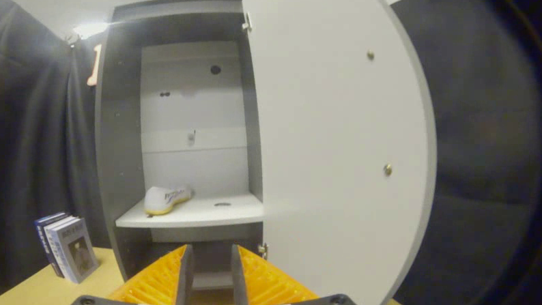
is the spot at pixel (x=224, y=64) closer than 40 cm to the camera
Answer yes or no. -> No
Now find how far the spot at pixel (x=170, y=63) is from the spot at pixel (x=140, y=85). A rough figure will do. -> 14 cm
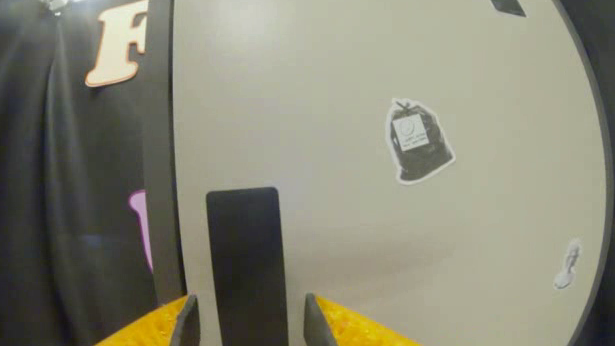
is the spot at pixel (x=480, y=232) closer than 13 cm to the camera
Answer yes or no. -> No
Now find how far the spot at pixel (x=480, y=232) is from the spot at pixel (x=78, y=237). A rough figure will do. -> 87 cm
